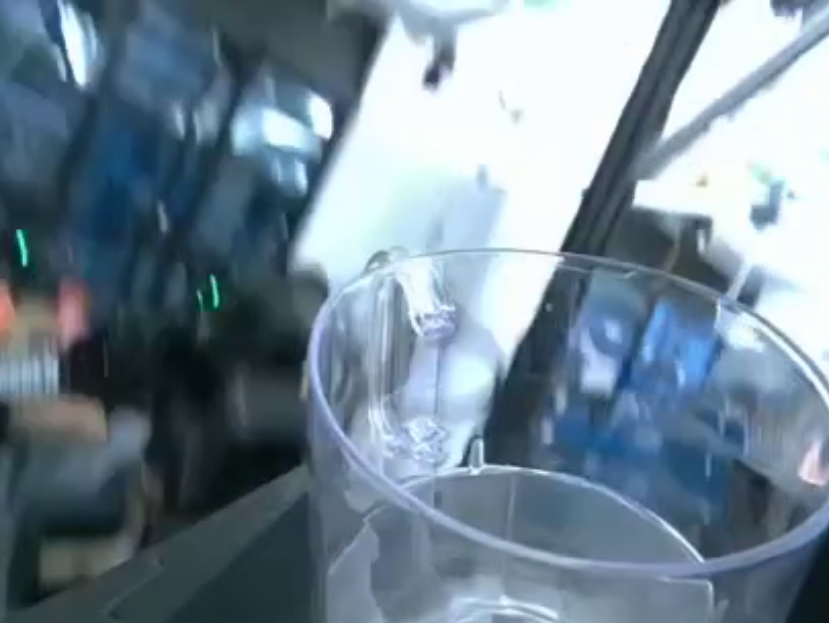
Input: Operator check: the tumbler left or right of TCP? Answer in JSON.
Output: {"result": "right"}
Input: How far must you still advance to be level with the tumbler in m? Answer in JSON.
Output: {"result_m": 0.020}
